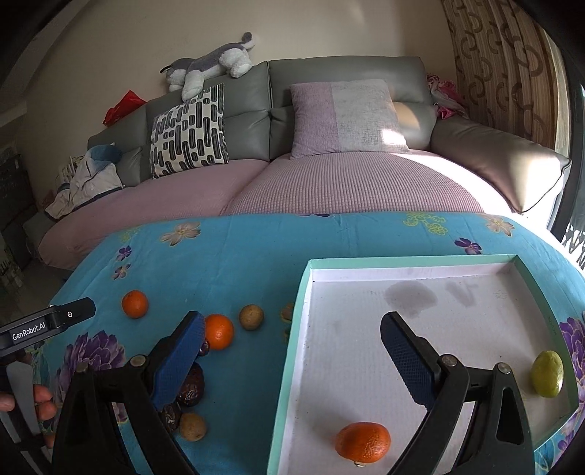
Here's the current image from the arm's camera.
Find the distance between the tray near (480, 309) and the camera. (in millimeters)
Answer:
176
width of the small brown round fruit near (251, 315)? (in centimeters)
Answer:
2.5
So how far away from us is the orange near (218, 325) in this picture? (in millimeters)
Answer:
194
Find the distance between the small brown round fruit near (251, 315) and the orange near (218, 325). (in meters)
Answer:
0.034
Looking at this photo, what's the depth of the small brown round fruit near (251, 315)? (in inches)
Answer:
8.3
